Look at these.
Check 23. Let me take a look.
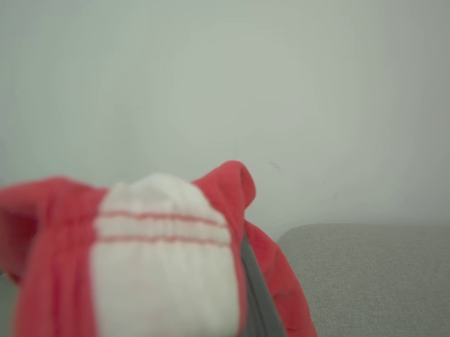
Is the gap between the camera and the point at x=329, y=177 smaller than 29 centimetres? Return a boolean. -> false
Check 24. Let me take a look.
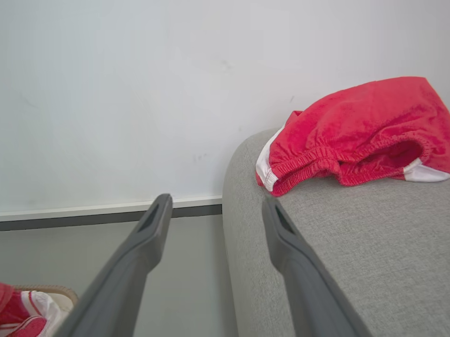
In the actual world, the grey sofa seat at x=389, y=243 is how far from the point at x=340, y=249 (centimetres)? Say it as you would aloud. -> four centimetres
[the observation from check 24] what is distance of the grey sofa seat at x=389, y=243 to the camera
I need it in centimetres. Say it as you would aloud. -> nineteen centimetres
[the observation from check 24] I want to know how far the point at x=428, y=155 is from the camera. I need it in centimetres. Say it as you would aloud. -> twenty-two centimetres
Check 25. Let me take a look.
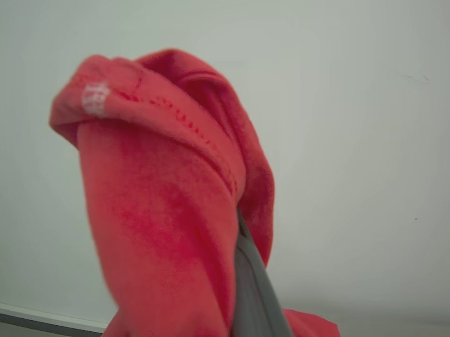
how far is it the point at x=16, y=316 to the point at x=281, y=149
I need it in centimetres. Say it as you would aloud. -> eighty-five centimetres
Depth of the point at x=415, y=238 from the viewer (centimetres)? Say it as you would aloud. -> forty-nine centimetres
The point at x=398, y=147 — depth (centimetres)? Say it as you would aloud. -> forty-five centimetres
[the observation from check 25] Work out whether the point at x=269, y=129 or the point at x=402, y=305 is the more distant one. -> the point at x=402, y=305
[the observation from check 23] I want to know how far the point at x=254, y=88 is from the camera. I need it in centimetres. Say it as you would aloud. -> fifty-seven centimetres
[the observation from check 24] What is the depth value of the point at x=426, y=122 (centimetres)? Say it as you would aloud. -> twenty-six centimetres
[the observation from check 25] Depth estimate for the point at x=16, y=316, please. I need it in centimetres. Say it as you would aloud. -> fifty-seven centimetres
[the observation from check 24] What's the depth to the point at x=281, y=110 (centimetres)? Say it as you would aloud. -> fifty-six centimetres
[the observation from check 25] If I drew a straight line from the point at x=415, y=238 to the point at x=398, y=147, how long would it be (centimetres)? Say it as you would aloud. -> twenty-two centimetres
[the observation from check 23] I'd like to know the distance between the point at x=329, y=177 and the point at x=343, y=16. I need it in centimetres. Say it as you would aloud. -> thirty-six centimetres
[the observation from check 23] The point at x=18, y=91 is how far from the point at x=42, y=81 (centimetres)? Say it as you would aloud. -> eleven centimetres
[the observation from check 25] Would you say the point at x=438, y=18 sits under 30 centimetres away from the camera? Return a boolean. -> false
